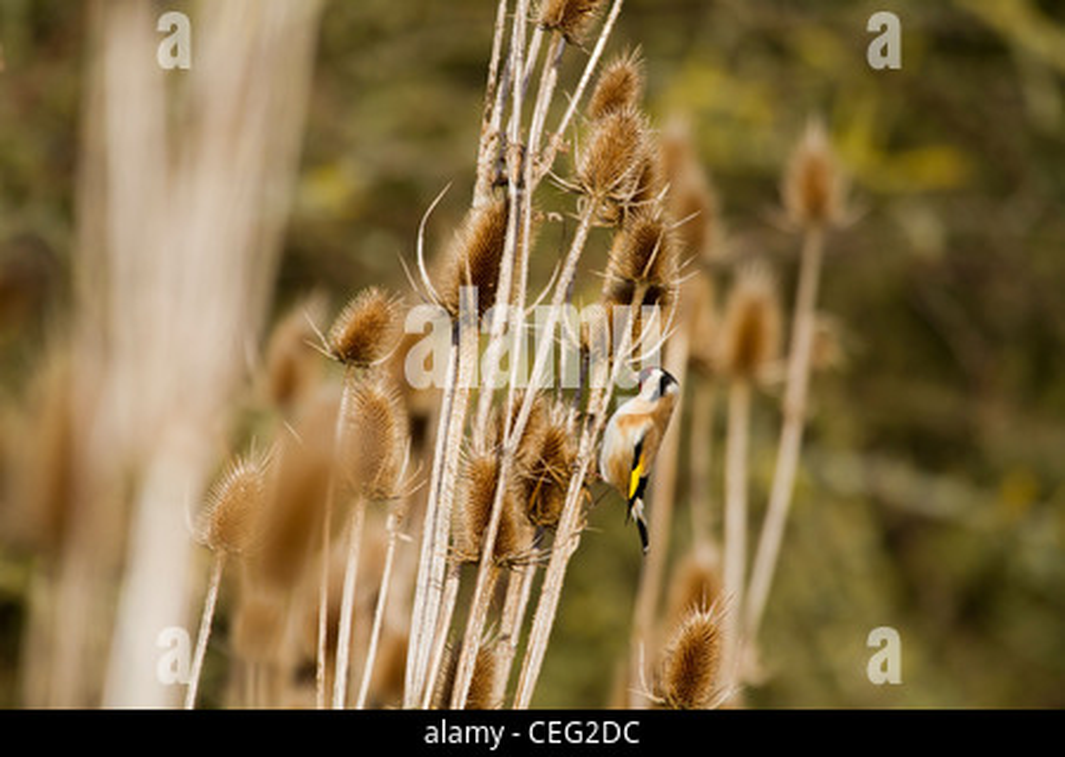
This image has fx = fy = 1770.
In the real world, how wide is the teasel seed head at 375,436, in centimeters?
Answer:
3.8 centimeters
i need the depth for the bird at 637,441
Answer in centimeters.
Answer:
109.7 centimeters
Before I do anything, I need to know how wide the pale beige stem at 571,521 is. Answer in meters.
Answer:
0.009 meters
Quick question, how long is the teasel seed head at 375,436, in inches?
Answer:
2.9 inches
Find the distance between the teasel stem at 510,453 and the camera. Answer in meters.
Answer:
1.024 meters
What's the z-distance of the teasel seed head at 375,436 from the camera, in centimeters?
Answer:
105.6 centimeters
